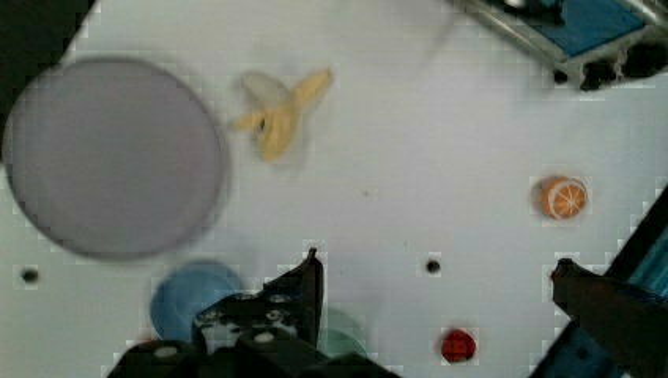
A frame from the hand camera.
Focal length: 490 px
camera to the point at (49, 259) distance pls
44 centimeters
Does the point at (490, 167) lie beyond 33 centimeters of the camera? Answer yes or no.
yes
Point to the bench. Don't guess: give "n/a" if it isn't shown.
(408, 134)
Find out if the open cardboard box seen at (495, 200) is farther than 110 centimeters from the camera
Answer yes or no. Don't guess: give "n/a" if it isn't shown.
n/a
